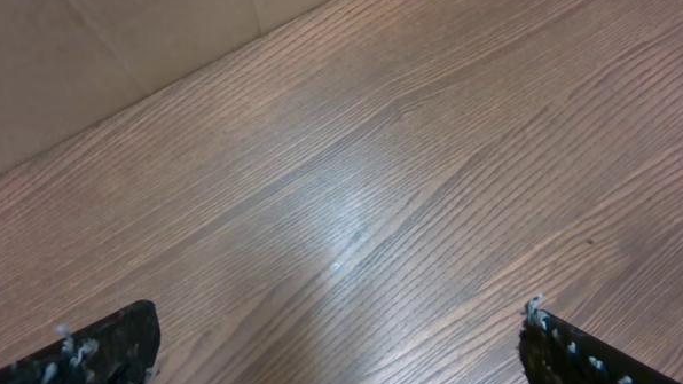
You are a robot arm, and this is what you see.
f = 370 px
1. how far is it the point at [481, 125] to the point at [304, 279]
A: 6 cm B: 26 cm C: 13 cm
B
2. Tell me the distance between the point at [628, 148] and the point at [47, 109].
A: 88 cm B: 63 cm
B
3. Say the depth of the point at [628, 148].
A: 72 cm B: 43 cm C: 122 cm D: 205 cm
B
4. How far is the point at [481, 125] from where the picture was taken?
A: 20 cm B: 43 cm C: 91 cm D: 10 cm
B
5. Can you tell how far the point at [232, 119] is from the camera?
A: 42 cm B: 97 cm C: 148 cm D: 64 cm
A
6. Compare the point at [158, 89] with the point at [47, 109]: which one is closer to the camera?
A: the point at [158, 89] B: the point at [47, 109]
B
